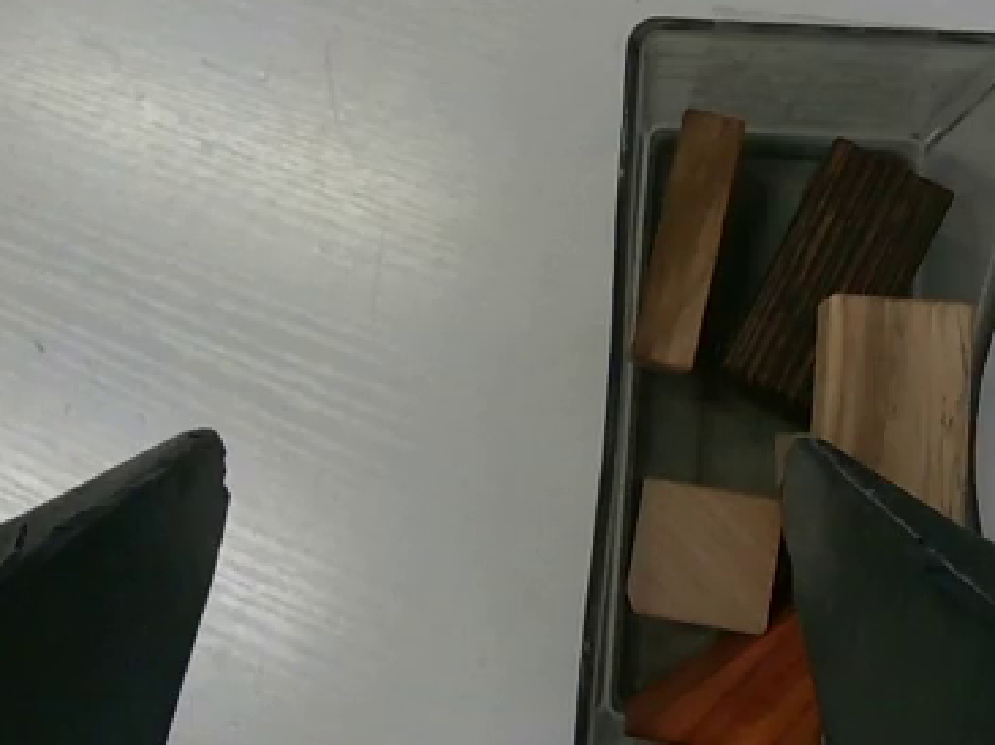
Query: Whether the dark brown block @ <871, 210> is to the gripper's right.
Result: Yes
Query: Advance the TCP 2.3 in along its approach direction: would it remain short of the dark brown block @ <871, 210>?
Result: Yes
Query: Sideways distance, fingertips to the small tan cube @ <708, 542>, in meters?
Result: Right 0.042 m
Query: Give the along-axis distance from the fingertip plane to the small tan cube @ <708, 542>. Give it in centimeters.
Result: 3.3 cm
